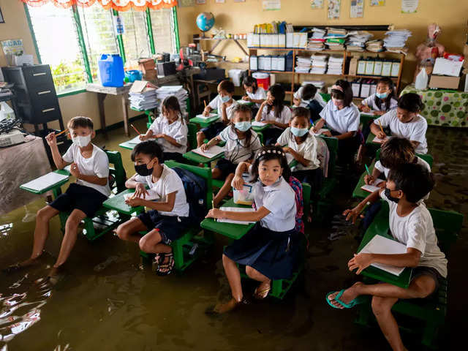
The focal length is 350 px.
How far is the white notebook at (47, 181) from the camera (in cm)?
284.2
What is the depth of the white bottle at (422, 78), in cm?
553.9
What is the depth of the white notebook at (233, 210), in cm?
225.4
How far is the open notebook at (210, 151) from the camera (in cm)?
329.6
